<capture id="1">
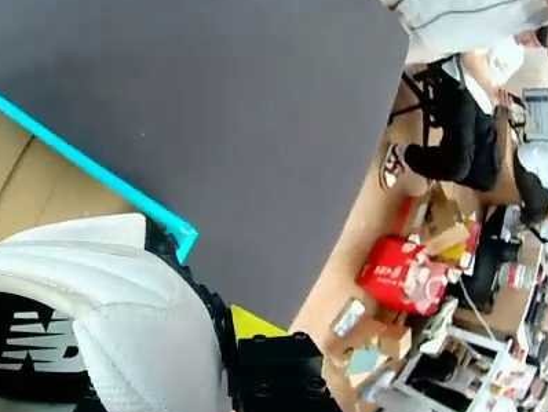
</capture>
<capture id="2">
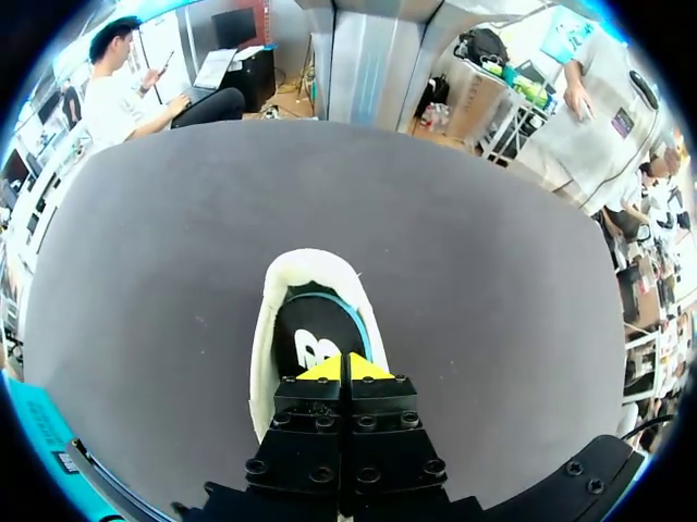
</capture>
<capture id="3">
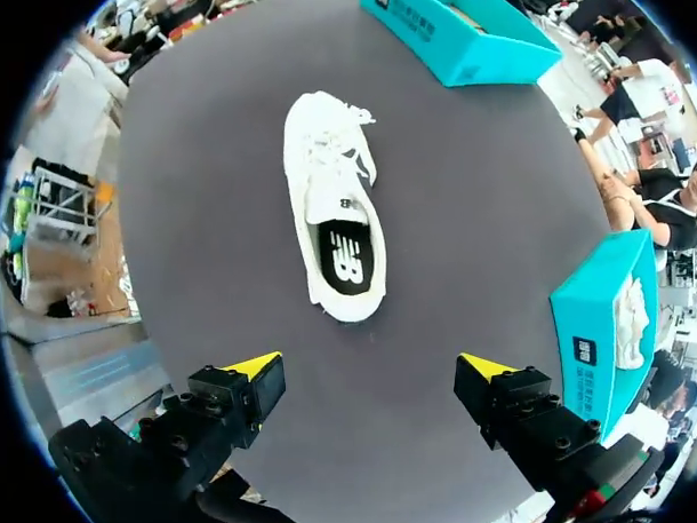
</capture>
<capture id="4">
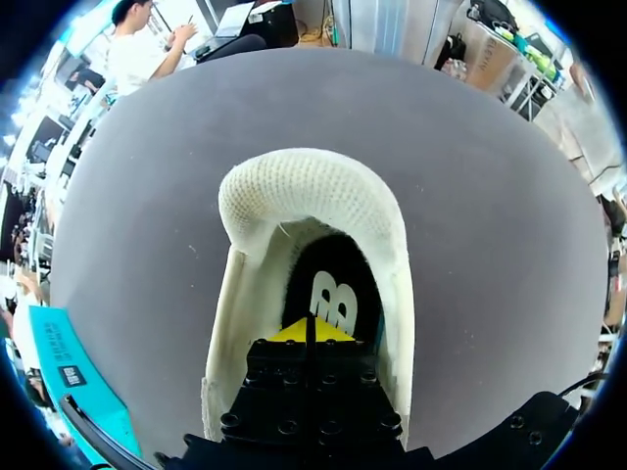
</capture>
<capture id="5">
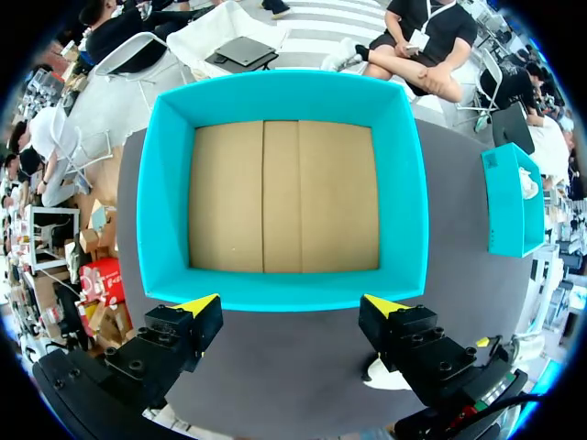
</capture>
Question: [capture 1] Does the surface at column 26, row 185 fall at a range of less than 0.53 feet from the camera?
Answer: No.

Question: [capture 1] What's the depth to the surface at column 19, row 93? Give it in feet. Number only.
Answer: 0.8

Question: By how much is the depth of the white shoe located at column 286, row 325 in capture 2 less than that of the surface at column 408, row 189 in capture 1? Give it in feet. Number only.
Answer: 4.9

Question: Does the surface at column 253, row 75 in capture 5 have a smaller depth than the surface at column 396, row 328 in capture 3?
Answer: Yes.

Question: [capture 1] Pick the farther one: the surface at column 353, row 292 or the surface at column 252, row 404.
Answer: surface at column 353, row 292

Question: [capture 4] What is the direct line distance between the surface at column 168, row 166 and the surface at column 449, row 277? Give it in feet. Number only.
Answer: 1.0

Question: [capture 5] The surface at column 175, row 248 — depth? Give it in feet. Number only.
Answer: 0.9

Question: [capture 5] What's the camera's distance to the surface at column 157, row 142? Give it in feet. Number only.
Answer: 0.7

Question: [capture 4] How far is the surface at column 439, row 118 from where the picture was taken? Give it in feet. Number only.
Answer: 0.6

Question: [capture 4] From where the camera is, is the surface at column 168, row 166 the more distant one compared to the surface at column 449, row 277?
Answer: Yes.

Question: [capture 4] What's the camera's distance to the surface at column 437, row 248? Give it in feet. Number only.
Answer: 0.5

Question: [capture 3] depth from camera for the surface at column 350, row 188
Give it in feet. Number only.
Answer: 0.7

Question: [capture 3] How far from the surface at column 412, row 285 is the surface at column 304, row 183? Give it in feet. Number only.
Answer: 0.6

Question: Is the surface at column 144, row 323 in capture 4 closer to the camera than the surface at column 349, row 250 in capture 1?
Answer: Yes.

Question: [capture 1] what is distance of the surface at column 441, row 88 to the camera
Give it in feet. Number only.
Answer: 4.0

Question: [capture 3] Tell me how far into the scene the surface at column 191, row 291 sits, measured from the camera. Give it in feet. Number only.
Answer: 1.0

